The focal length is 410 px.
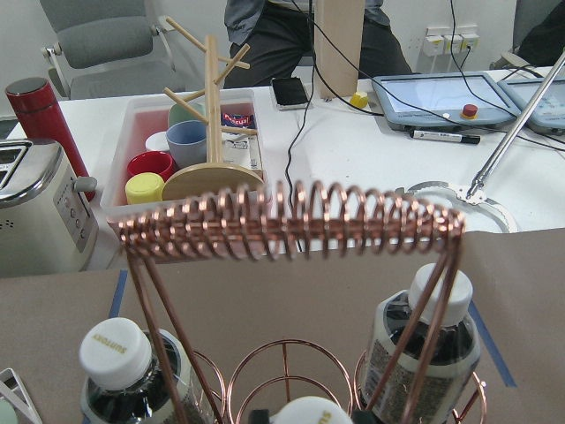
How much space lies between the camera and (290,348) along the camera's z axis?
42.9 centimetres

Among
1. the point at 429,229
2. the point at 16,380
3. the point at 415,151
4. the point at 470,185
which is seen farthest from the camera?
the point at 415,151

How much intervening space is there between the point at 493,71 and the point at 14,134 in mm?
1207

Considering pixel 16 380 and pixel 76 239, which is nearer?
pixel 16 380

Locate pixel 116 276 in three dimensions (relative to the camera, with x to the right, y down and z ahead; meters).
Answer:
(-0.204, 0.077, 0.502)

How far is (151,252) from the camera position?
11.1cm

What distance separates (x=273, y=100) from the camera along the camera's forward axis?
3.401ft

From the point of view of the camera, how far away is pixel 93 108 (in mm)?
1035

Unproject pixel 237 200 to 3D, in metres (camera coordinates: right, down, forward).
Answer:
(-0.012, -0.004, 0.108)

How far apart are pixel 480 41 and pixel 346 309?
2468 millimetres

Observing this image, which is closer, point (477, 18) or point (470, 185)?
point (470, 185)

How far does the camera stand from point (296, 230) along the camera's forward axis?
0.356 ft

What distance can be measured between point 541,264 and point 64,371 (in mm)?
552

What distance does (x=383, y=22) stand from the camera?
49.85 inches

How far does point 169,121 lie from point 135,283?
707mm

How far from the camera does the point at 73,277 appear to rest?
0.502 m

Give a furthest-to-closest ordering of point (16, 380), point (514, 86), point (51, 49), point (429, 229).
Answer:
1. point (51, 49)
2. point (514, 86)
3. point (16, 380)
4. point (429, 229)

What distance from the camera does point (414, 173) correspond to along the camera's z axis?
80.5cm

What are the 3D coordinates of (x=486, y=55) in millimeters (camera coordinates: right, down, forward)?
(1213, -946, 2436)

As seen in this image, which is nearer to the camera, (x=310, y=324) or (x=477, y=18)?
(x=310, y=324)

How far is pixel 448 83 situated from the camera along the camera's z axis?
101.2cm

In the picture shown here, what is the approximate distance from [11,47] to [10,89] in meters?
1.937

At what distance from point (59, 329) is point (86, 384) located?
270mm
